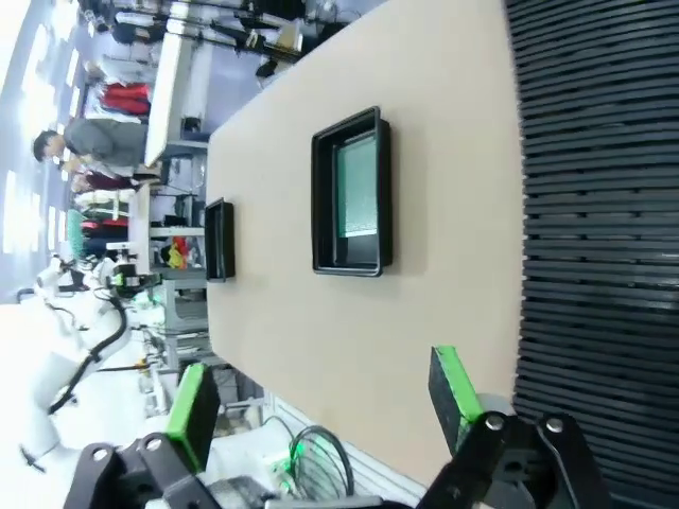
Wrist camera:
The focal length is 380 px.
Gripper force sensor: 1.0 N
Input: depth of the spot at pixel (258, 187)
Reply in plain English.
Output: Estimated at 72.3 cm.
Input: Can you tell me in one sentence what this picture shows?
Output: A sideways view over a gripper with green-padded fingers shows a beige table with black trays, one holding a flat green item, next to a black ribbed surface, with people and white robot arms in the background.
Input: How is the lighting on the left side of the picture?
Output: Very bright and overexposed
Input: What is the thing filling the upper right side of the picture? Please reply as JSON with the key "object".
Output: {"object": "black ribbed surface"}
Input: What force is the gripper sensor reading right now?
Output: 1.0 N
